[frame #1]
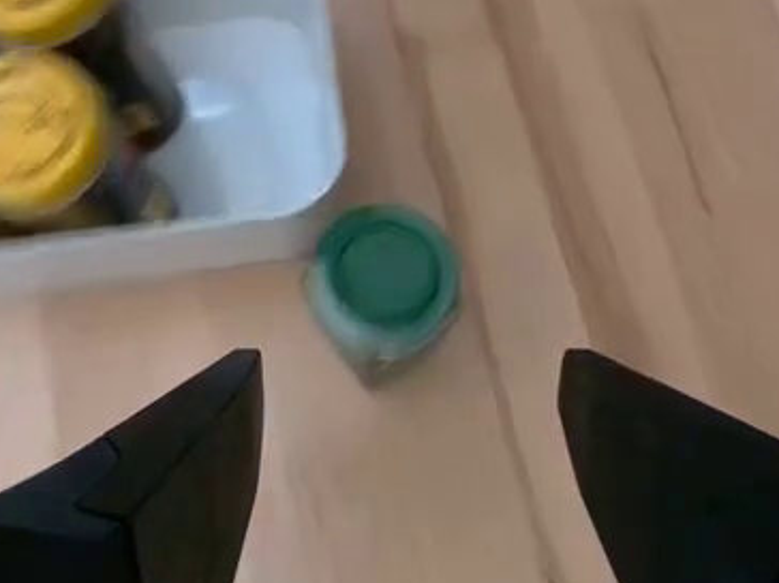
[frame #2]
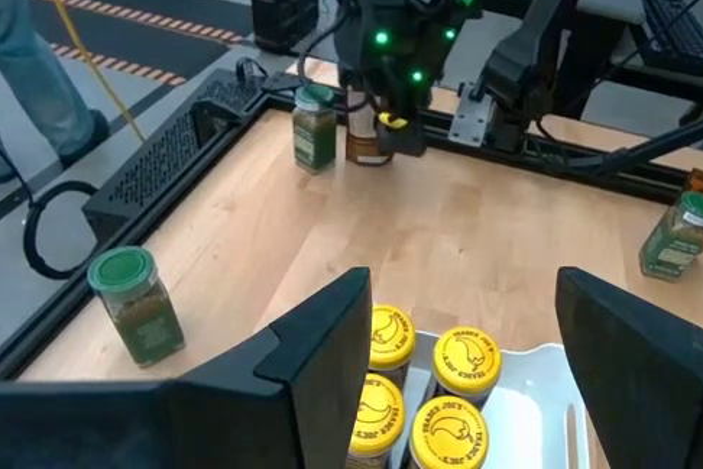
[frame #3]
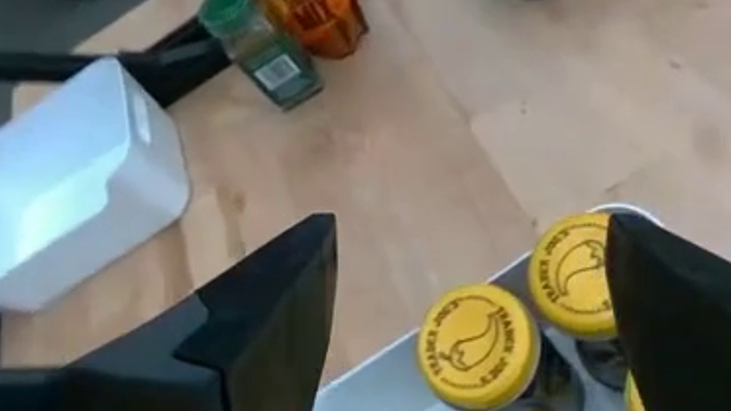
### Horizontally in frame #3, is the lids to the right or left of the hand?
right

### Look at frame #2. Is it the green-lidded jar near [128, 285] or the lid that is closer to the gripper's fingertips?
lid

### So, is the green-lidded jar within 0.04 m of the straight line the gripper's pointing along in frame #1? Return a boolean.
True

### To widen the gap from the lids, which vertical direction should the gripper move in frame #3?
up

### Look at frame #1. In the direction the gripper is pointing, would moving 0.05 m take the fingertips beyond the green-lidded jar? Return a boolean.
False

